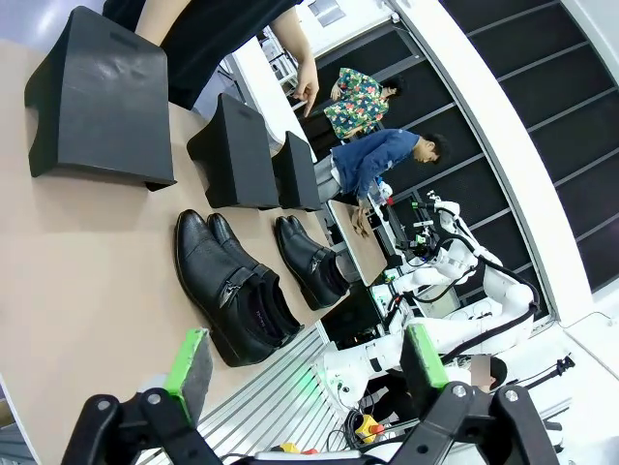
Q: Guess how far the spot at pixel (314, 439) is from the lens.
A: around 2.9 feet
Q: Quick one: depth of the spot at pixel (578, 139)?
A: around 12.2 feet
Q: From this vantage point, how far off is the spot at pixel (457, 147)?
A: around 14.9 feet
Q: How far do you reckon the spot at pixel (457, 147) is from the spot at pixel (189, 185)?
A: around 15.4 feet
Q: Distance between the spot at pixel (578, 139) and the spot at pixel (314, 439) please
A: around 16.7 feet
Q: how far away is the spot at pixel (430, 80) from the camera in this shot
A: around 14.8 feet
